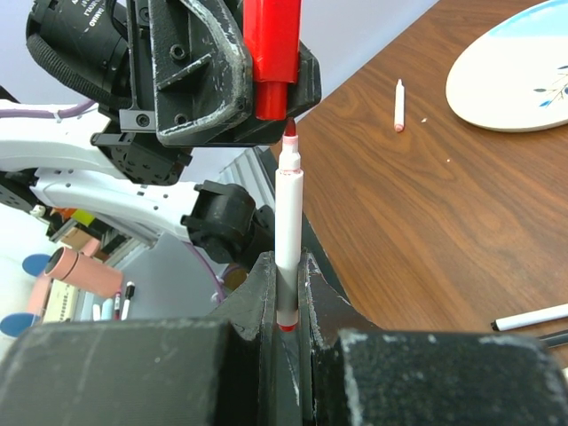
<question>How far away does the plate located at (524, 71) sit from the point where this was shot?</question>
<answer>Approximately 0.417 m.</answer>
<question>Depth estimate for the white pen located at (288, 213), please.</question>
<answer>Approximately 0.117 m.</answer>
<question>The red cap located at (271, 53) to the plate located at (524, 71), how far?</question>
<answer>Approximately 0.455 m.</answer>
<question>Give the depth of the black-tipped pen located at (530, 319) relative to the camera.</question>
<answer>Approximately 0.289 m.</answer>
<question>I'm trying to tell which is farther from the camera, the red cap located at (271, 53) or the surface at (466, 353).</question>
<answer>The red cap located at (271, 53).</answer>
